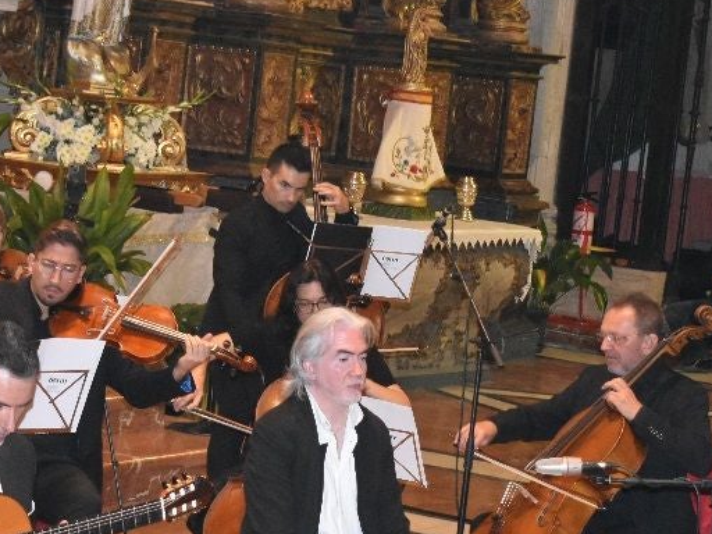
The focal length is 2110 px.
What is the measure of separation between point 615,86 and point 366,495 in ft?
34.7

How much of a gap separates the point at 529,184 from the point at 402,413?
9.33 metres

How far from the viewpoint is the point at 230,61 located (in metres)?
12.6

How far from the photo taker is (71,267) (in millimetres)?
6917

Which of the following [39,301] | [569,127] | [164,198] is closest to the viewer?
[39,301]

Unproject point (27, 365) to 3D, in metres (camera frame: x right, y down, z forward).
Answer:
(-0.82, 0.24, 5.31)

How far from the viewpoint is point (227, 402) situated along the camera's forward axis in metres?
7.72

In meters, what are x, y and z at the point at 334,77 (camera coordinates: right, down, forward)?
(-0.14, -1.22, 13.66)

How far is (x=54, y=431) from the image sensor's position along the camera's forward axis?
6465mm

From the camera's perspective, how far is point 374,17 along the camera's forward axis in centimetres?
1390

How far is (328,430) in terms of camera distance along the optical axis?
18.9 feet

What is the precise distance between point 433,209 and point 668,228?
4.98 m

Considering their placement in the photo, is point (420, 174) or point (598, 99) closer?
point (420, 174)

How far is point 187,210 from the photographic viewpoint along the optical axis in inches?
429

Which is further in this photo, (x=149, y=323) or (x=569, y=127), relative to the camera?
(x=569, y=127)

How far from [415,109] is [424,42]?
1.94ft

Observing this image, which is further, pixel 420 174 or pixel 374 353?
pixel 420 174

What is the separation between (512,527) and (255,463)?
1.21 meters

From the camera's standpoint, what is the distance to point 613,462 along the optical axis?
6388mm

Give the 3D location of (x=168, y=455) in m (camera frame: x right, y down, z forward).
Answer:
(-0.81, 0.81, 9.17)

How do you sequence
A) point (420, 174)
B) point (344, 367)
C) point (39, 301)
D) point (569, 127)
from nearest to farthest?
point (344, 367), point (39, 301), point (420, 174), point (569, 127)

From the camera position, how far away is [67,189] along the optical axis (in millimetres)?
10442

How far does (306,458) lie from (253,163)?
7132 millimetres
